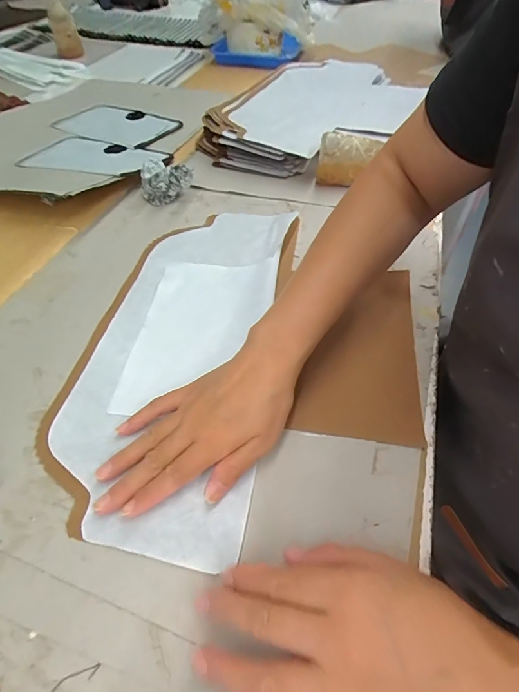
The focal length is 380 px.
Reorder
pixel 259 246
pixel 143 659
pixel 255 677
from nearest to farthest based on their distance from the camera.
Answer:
pixel 255 677
pixel 143 659
pixel 259 246

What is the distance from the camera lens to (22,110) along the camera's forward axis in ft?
2.415

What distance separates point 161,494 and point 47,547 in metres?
0.085

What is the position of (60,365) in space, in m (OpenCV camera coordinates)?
(-0.192, 0.019, 0.370)

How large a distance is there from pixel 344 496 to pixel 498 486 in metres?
0.104

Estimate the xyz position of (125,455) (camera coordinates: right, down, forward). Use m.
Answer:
(-0.104, 0.085, 0.298)

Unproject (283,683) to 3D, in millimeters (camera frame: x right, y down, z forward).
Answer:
(12, 165, 189)

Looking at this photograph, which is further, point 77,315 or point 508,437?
point 77,315

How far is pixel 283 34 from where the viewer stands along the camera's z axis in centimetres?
87.9

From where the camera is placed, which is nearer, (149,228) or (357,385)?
(357,385)

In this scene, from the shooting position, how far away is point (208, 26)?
831mm

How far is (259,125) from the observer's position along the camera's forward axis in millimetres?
598

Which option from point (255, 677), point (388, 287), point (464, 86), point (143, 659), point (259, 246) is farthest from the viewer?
point (259, 246)

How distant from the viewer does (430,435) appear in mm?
314

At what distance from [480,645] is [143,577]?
198 millimetres

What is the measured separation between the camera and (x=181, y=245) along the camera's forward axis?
19.21 inches

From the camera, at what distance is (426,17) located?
1.316 metres

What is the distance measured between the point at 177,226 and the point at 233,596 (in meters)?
0.427

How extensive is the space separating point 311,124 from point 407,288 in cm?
34.7

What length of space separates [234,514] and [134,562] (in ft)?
0.238

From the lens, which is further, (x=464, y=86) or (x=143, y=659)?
(x=464, y=86)

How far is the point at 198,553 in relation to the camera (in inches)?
10.26

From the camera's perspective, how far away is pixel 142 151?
657 mm
